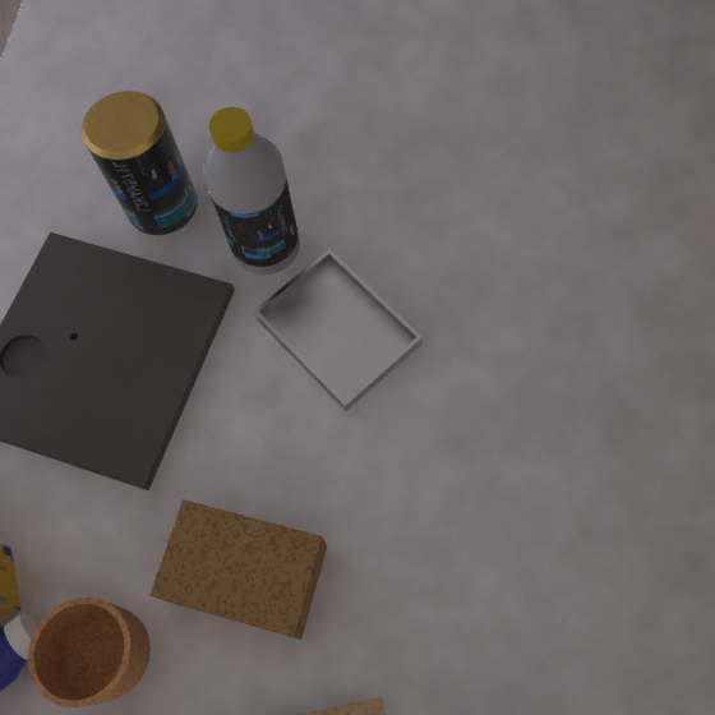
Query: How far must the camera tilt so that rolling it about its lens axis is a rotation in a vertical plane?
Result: 68°
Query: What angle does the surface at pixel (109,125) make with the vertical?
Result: 90°
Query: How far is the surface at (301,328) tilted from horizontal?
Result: 0°
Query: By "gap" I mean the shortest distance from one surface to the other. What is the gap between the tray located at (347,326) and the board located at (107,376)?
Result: 2.7 cm
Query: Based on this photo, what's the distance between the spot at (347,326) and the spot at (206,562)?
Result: 22.8 cm
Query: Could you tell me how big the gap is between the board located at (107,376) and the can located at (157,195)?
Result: 2.7 cm
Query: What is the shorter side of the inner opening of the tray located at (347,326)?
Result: 8.0 cm
